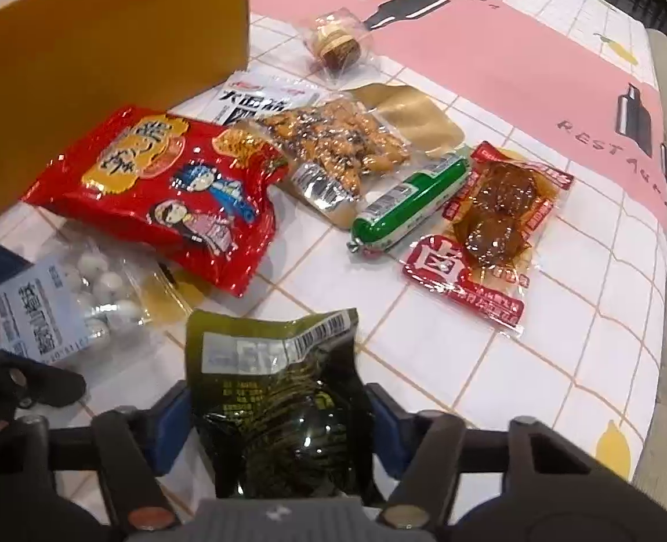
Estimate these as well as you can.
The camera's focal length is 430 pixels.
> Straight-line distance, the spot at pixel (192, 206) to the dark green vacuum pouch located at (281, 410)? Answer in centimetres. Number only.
9.2
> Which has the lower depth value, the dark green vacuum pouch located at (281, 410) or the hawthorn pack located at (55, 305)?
dark green vacuum pouch
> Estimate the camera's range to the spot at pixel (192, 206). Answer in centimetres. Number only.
17.2
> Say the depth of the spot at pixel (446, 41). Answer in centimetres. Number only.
35.2
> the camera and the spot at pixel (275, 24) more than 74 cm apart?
No
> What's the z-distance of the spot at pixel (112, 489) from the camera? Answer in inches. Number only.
2.2
